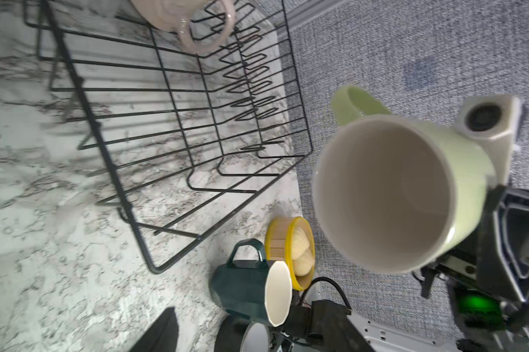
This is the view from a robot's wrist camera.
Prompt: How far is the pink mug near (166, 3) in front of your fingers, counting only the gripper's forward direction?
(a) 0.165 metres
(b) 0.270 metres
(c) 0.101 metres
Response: b

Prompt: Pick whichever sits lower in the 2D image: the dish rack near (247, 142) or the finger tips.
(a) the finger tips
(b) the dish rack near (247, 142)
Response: a

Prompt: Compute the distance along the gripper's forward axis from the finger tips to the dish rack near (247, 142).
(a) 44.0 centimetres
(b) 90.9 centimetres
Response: a

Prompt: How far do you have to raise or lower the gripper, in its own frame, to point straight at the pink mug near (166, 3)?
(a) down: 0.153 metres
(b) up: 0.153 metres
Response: b

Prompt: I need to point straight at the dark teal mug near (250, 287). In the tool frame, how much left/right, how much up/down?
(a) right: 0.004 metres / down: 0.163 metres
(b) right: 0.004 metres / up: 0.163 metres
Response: a

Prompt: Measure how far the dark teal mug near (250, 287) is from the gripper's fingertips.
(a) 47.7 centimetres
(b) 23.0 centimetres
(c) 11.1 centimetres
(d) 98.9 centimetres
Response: b

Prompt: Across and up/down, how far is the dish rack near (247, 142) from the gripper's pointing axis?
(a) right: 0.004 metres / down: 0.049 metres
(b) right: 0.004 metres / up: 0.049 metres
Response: a

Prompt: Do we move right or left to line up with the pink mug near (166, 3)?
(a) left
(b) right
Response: a

